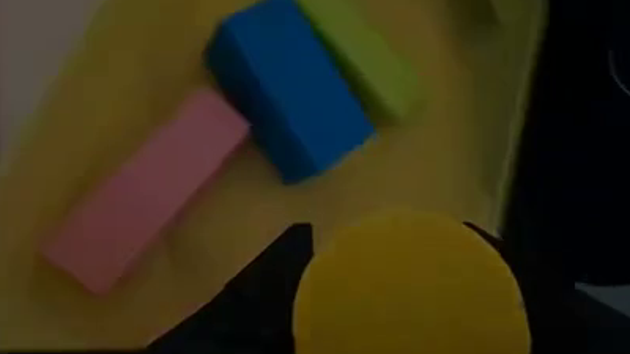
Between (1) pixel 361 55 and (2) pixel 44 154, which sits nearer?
(2) pixel 44 154

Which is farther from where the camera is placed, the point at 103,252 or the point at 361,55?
the point at 361,55

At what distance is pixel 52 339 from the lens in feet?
0.532

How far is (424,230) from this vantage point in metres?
0.066

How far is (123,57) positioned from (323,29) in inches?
2.92

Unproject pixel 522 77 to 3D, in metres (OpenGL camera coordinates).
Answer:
(0.081, 0.039, -0.194)

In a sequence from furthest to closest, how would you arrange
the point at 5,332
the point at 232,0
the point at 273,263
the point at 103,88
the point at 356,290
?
the point at 232,0, the point at 103,88, the point at 5,332, the point at 273,263, the point at 356,290

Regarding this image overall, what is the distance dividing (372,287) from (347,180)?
14.3cm

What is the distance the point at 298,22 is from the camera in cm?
18.8

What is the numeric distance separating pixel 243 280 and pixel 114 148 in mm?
119

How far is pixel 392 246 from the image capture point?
0.065 m

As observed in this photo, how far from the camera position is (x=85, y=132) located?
0.581 ft

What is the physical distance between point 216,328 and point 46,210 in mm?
128

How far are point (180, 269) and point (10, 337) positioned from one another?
0.173 ft

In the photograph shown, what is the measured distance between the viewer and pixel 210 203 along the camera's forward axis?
18.7 cm

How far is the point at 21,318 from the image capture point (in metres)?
0.160

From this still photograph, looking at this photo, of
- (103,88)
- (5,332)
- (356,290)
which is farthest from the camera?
(103,88)

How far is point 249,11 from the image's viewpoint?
182 mm

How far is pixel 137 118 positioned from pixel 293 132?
2.19 inches

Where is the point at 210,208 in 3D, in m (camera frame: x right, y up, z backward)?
(-0.037, -0.011, -0.186)

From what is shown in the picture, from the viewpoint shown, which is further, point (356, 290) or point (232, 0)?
point (232, 0)

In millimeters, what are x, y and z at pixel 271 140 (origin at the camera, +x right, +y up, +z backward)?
(-16, 14, -191)

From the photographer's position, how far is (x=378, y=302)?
0.203 ft
